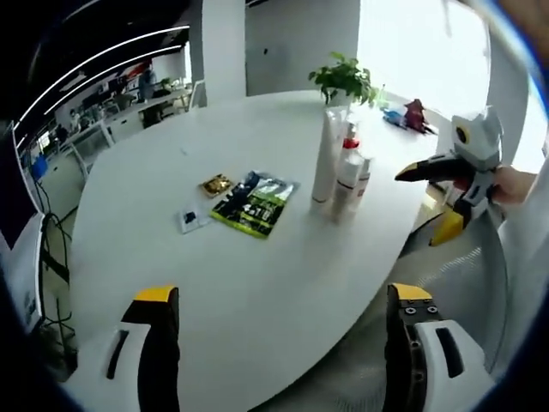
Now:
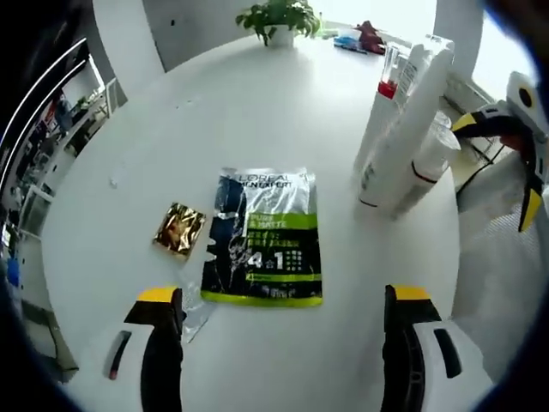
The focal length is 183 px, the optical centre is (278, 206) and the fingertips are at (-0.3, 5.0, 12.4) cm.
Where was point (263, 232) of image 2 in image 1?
[257, 198]
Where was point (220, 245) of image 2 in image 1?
[233, 196]
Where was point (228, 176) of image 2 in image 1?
[255, 172]
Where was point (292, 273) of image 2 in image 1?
[261, 220]
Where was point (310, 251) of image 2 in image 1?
[274, 214]
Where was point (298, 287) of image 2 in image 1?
[260, 227]
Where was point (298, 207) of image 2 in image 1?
[281, 196]
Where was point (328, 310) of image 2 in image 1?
[269, 243]
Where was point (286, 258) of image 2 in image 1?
[261, 212]
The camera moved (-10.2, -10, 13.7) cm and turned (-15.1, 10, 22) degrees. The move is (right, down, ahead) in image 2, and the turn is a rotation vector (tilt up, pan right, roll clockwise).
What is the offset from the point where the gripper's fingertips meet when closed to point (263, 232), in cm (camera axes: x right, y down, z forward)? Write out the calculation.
Same point in image 1: (257, 198)
Lens distortion: small
Corrected for the turn = (257, 198) rotated by (15.1, -10, -22) degrees = (211, 164)
Parallax in y = 164 - 232 = -68 px
Pixels from centre = 164 - 206 = -42 px
Depth = (focal length × move down - pixels from centre × move ahead) / parallax = (183 × (-10) - (-42) × 13.7) / (-68) = (-1830 - (-575.4)) / (-68) = -1254.6 / (-68) = 18.4 cm
Right of the camera = (x - centre x) × depth / focal length = (263 - 278) × 18.4 / 183 = -1.5 cm
Down from the camera = (y - centre y) × depth / focal length = (232 - 206) × 18.4 / 183 = 2.6 cm
From the fingertips = (right, down, depth) - fingertips = (-1.5, 2.6, 18.4) - (-0.3, 5.0, 12.4) = (-1.2, -2.4, 6.0) cm
If I closed now, would that point be between the fingertips? no
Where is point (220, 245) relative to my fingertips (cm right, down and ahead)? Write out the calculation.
Same point in image 1: (233, 196)
Lens distortion: small
Corrected for the turn = (233, 196) rotated by (15.1, -10, -22) degrees = (185, 171)
Parallax in y = 171 - 245 = -74 px
Pixels from centre = 171 - 206 = -35 px
Depth = (focal length × move down - pixels from centre × move ahead) / parallax = (183 × (-10) - (-35) × 13.7) / (-74) = (-1830 - (-479.5)) / (-74) = -1350.5 / (-74) = 18.2 cm
Right of the camera ≈ -6.2 cm
Down from the camera ≈ 4.1 cm
From the fingertips = (right, down, depth) - fingertips = (-6.2, 4.1, 18.2) - (-0.3, 5.0, 12.4) = (-5.9, -0.9, 5.8) cm
If I closed now, would that point be between the fingertips? no
